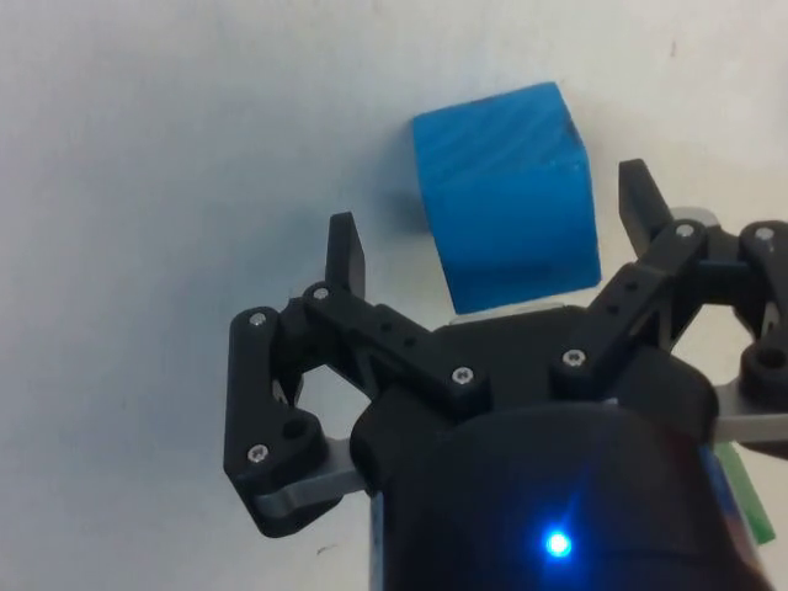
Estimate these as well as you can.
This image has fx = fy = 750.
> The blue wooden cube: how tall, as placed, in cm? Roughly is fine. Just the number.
6
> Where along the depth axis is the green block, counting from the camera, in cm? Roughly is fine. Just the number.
34
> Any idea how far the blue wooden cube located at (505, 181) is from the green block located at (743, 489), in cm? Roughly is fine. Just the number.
21
